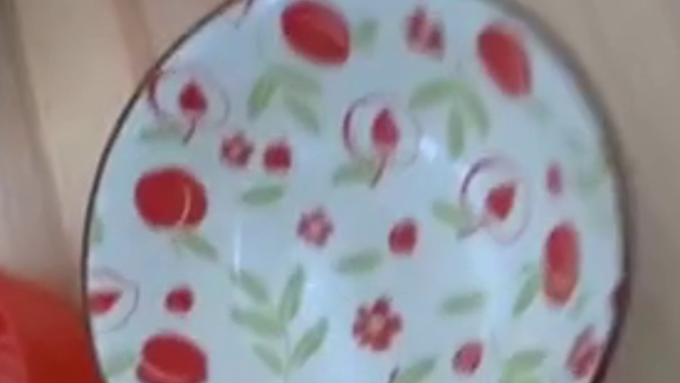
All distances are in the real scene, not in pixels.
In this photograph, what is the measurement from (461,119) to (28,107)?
0.517 ft

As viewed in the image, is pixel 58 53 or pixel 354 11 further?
pixel 58 53

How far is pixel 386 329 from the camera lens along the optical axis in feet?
0.63

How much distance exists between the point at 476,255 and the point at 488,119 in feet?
0.10

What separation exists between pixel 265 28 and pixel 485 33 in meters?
0.05

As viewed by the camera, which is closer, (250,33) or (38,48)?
(250,33)

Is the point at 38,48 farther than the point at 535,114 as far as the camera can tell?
Yes

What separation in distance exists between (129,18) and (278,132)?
0.09 m

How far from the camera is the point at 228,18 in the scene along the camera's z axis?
0.582ft

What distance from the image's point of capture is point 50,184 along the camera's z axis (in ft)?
0.85

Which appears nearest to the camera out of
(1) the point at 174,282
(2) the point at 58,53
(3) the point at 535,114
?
(3) the point at 535,114

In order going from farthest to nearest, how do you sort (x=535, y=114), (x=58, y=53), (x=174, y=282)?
(x=58, y=53), (x=174, y=282), (x=535, y=114)

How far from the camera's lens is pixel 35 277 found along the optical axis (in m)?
0.26

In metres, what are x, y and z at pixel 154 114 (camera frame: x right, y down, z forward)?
(-0.041, -0.017, 0.181)

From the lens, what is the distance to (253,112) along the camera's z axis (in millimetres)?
188

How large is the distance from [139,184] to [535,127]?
8.8 centimetres

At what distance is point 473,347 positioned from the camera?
7.09 inches

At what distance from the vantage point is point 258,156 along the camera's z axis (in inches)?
7.56

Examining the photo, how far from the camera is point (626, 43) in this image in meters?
0.19

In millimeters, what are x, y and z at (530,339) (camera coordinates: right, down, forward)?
(41, 32, 167)

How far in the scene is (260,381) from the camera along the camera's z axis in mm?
189

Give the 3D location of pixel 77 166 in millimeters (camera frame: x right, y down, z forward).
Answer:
(-83, -7, 256)

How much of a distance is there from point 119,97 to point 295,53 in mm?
92
